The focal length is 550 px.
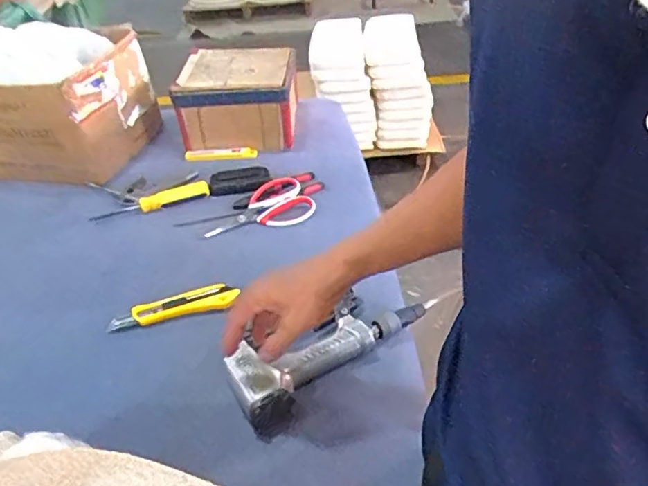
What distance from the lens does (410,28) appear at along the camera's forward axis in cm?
217.5

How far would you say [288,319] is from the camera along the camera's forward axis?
1.665 feet

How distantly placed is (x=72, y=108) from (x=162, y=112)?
0.799ft

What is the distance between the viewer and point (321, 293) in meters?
0.502

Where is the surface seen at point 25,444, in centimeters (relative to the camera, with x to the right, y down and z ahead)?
(-25.4, 17.1, 46.4)

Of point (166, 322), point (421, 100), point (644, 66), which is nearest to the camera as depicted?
point (644, 66)

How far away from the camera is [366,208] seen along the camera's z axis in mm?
903

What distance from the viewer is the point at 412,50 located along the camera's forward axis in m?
2.106

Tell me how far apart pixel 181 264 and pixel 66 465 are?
40.6cm

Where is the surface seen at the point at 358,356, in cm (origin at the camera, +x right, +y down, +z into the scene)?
(4.0, 13.3, 64.2)

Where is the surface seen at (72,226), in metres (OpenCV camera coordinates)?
(-0.412, -0.027, 0.893)

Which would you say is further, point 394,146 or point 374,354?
point 394,146

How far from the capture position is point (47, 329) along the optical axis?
0.738 meters

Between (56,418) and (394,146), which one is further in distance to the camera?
(394,146)

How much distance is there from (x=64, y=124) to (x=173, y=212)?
9.75 inches

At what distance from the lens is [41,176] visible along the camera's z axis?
1.024 metres

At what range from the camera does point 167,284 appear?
29.34 inches

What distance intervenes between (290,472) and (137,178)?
0.631 m

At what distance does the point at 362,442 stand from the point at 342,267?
200 mm

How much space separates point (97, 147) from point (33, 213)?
175mm

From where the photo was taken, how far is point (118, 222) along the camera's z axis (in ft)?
2.903

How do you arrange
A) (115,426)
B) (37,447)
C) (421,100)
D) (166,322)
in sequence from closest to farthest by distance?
(37,447) < (115,426) < (166,322) < (421,100)

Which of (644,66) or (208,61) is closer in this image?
(644,66)
